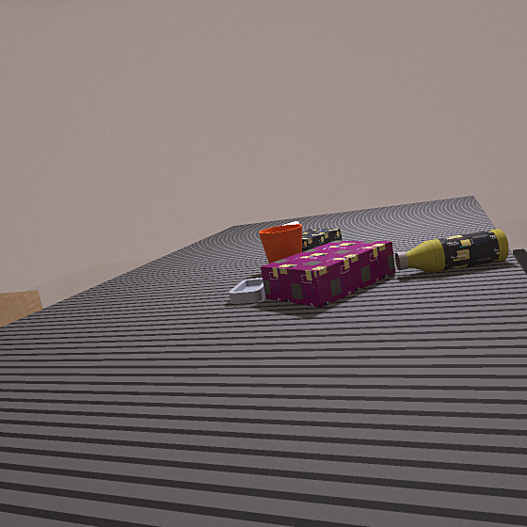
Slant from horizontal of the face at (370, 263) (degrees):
90°
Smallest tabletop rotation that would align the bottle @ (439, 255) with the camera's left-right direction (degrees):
0°
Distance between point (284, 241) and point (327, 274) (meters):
0.229 meters
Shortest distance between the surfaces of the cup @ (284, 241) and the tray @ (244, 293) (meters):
0.081 meters
